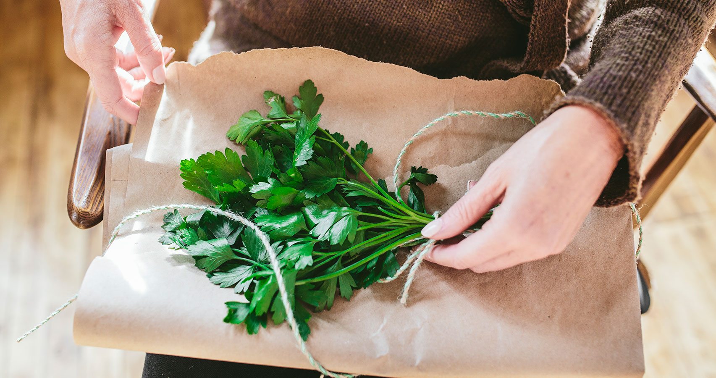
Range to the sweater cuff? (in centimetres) Around 46.9 centimetres.
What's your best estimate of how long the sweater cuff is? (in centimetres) Around 9.1 centimetres.
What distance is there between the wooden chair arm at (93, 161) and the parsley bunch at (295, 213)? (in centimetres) Around 21.8 centimetres.
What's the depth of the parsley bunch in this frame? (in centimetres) Around 49.6 centimetres.
